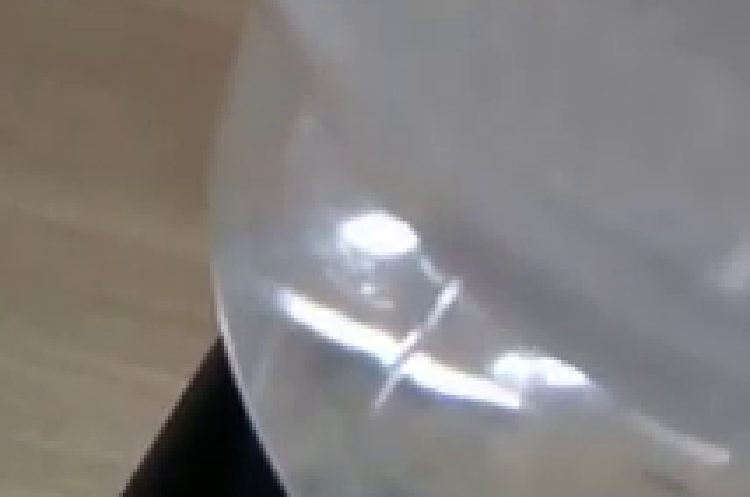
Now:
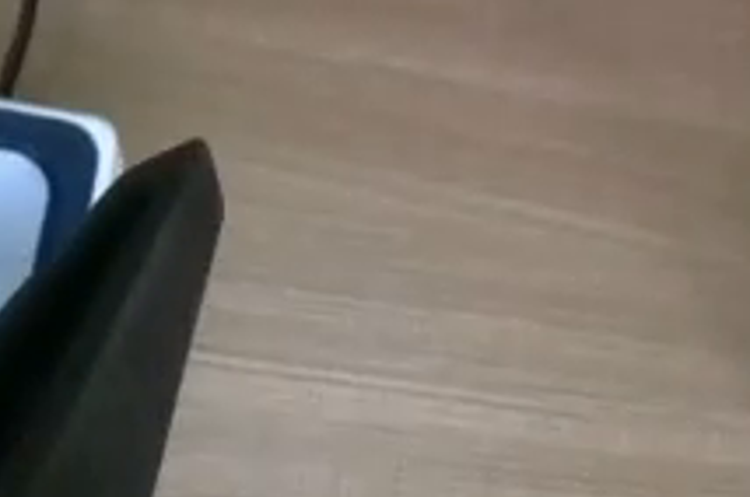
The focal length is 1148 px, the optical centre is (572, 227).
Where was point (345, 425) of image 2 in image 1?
out of view
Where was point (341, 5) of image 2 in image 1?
out of view
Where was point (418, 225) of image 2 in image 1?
[38, 392]
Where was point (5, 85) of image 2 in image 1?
out of view
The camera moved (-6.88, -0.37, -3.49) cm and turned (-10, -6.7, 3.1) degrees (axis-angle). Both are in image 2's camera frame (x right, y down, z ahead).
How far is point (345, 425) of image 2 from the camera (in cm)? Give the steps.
Match in image 1: out of view, so can't triangulate
Depth ≈ 38.2 cm
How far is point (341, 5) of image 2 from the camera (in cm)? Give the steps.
Match in image 1: out of view, so can't triangulate
Depth ≈ 45.1 cm
